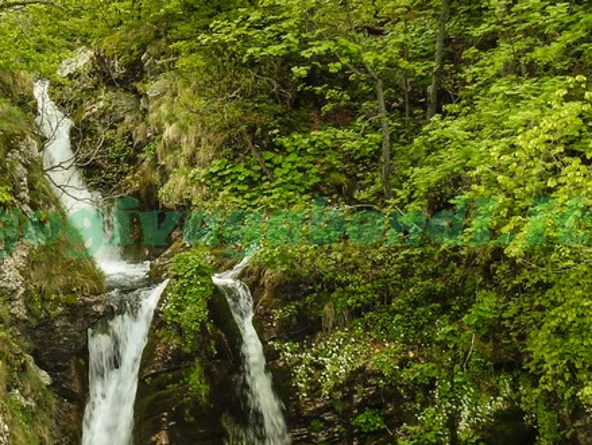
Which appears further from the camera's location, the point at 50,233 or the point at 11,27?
the point at 50,233

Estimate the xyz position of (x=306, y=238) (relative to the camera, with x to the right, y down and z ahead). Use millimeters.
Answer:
(143, 320, 11496)

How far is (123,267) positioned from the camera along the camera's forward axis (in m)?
14.1

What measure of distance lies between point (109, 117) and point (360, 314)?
26.4ft

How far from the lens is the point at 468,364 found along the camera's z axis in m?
10.4

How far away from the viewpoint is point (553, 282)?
28.5 feet

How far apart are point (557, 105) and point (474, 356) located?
4.43m

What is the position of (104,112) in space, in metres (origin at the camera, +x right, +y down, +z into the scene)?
(-4.72, -2.62, 15.84)

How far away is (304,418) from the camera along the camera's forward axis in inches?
420

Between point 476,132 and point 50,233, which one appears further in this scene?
point 50,233

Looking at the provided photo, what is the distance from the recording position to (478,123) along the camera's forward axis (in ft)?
31.3

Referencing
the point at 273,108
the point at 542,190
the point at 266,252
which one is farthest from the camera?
the point at 273,108

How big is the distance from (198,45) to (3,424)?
830cm

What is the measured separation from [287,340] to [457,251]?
3.19m

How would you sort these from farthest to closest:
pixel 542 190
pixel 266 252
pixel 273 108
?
pixel 273 108
pixel 266 252
pixel 542 190

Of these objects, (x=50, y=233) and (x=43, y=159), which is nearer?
(x=50, y=233)

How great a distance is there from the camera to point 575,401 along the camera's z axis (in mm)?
9299

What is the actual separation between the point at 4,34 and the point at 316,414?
7.47 meters

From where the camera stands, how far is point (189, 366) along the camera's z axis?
35.0 ft

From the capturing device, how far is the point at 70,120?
16426 millimetres

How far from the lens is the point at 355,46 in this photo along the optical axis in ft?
34.7

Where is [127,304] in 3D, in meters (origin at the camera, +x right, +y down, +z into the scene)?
(-3.18, 1.55, 11.83)

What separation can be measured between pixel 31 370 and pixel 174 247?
13.5ft
